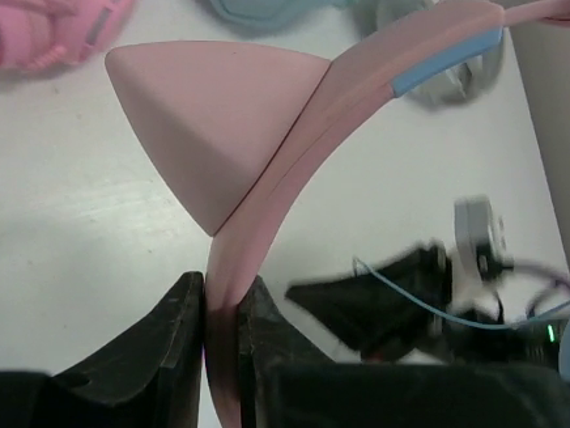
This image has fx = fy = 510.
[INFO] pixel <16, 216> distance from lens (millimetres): 390
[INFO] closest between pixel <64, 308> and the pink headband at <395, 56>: pink headband at <395, 56>
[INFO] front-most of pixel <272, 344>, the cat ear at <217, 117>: pixel <272, 344>
